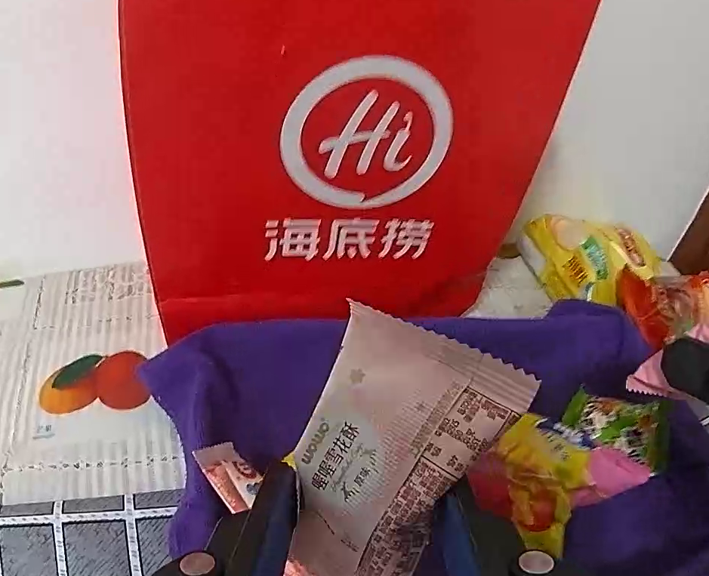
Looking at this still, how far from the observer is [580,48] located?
204mm

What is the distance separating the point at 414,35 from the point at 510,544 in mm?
196

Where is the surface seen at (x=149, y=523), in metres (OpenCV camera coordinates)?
(-0.109, 0.118, 0.202)

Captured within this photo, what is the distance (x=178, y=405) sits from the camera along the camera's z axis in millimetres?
234

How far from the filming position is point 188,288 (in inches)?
10.20

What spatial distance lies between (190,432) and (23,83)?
25.8 cm

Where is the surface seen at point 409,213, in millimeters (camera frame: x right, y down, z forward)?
(31, -42, 258)

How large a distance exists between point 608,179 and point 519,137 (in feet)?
0.969

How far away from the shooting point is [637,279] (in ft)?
1.177

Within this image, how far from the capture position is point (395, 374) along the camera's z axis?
0.110 m

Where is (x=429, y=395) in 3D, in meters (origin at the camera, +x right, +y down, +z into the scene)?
(0.017, 0.025, 0.106)

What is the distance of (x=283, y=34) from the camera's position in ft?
0.564

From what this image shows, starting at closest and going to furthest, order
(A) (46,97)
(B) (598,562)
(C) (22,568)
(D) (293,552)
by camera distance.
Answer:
(D) (293,552)
(C) (22,568)
(B) (598,562)
(A) (46,97)

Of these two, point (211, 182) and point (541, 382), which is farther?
point (541, 382)

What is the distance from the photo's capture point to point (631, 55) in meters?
0.352

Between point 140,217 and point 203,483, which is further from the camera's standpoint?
point 140,217

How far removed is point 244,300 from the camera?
0.275m

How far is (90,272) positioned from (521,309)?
1.204 feet

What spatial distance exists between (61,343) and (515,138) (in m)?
0.322

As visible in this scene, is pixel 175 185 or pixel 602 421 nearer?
pixel 175 185

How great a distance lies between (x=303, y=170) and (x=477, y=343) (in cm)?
16.5

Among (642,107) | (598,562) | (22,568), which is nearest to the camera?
(22,568)

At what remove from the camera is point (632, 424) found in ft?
0.780
